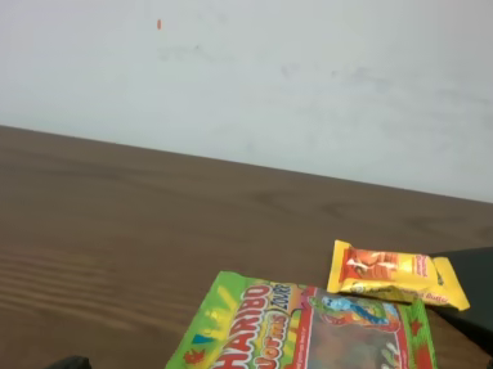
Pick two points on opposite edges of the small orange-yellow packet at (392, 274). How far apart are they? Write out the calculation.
Physical size: about 12.2 cm
Opposite edges: (332, 265), (460, 285)
Size in pixels = sqrt((460 - 332)^2 + (285 - 265)^2) = 130 px
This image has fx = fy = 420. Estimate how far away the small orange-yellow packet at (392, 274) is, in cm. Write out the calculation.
Depth = focal length * physical size / size in pixels = 420 * 12.2 / 130 = 39.4 cm
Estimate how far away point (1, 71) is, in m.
0.573
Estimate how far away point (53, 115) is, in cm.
60.0
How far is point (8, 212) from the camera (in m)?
0.427
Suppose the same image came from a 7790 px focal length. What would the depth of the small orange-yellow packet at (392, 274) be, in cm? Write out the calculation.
Depth = focal length * physical size / size in pixels = 7790 * 12.2 / 130 = 731.1 cm
